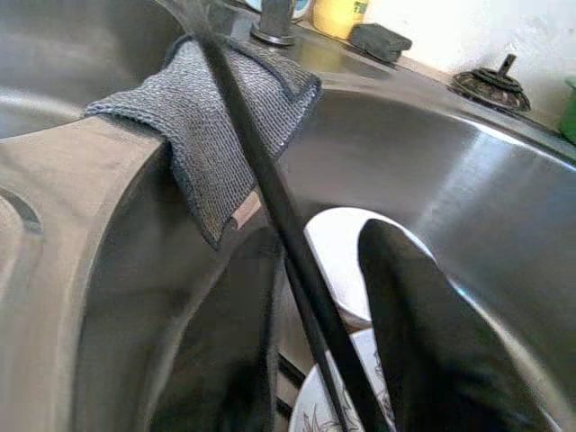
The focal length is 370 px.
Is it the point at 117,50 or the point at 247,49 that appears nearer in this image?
the point at 247,49

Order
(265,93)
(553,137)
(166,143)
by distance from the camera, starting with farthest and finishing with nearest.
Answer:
(553,137) > (265,93) > (166,143)

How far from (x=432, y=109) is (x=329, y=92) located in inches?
4.09

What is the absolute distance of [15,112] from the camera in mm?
377

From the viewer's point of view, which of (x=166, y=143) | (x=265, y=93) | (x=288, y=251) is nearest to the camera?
(x=288, y=251)

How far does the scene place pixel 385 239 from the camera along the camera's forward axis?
0.09 meters

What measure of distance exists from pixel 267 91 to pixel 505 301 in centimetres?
30.4

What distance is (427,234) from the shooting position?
0.36m

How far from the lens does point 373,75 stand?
330mm

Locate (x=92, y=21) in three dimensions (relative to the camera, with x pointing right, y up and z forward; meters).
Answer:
(-0.191, 0.186, 0.354)

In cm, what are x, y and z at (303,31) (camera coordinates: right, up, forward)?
(1.5, 17.7, 35.7)

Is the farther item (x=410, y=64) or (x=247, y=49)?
(x=410, y=64)

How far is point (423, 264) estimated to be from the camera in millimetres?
75

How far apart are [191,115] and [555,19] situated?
0.37 meters

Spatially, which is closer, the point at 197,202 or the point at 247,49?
the point at 197,202

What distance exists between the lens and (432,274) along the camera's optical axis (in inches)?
2.82

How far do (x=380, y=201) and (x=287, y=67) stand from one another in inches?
6.78

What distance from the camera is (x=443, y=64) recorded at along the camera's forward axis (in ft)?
1.28

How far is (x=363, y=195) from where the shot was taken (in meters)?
0.36

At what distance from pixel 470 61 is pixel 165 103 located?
34.7 cm

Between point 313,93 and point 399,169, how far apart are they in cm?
12.6

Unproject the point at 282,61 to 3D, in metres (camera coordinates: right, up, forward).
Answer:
(-0.004, 0.103, 0.250)

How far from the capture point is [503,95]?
1.138 ft
